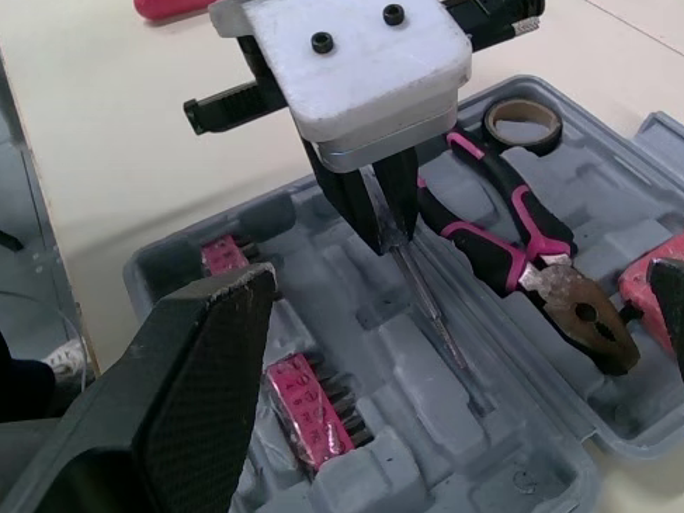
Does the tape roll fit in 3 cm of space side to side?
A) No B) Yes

A

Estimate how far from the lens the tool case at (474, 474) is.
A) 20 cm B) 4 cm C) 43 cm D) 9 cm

A

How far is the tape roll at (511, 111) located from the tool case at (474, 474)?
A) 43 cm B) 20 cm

B

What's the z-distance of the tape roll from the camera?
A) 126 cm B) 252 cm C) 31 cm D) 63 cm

C

